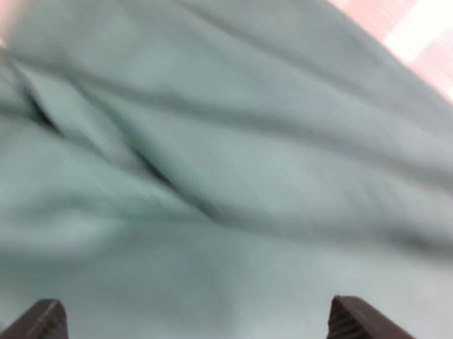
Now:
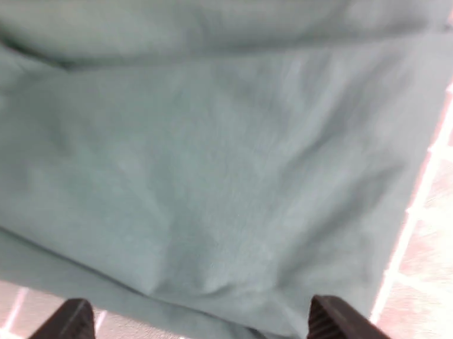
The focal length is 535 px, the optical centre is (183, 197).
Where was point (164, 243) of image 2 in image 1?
out of view
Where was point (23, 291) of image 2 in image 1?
out of view
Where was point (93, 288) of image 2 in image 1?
out of view
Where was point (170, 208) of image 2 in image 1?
out of view
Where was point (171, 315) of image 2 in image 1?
out of view
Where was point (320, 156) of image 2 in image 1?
out of view
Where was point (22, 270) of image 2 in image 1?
out of view
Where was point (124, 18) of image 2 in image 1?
[289, 162]
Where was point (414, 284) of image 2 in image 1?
out of view
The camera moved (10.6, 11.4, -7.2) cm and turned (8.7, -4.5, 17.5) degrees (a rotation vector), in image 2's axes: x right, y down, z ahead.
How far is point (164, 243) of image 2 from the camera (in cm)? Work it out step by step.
In image 1: out of view, so can't triangulate
Estimated depth ≈ 28.2 cm
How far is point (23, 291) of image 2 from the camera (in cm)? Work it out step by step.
In image 1: out of view, so can't triangulate
Estimated depth ≈ 32.6 cm
